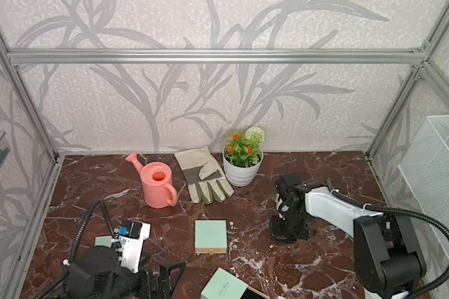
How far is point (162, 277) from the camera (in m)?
0.608
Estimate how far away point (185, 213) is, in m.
1.072
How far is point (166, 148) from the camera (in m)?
1.263
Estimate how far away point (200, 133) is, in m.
1.209
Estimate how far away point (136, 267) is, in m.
0.604
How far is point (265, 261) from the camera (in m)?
0.964
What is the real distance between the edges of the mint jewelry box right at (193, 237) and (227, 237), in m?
0.098
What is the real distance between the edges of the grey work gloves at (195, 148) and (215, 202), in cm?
24.3
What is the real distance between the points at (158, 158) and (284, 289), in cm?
62.1
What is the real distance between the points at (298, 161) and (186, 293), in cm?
62.9
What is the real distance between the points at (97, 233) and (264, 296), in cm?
52.0
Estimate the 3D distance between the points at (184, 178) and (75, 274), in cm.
68.9
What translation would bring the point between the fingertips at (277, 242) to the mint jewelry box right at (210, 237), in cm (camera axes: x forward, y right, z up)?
-1.6, -19.9, 1.9
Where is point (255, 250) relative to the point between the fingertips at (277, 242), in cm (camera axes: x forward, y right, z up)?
-0.6, -6.6, -2.0
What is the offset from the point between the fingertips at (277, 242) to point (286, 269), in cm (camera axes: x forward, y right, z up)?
-4.3, 1.3, -6.9
